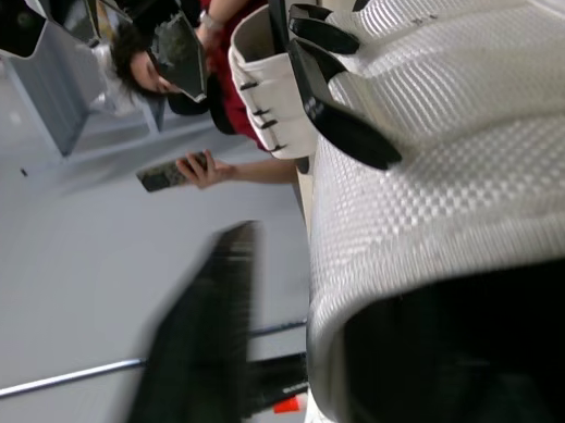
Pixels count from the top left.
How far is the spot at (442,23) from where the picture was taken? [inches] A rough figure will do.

3 in

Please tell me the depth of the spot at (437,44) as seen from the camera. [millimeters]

80 mm

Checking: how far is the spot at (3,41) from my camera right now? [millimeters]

221 mm

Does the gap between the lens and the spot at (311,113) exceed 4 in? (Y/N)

N

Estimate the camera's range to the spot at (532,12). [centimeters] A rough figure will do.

8 cm

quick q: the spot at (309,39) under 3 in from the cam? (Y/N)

N

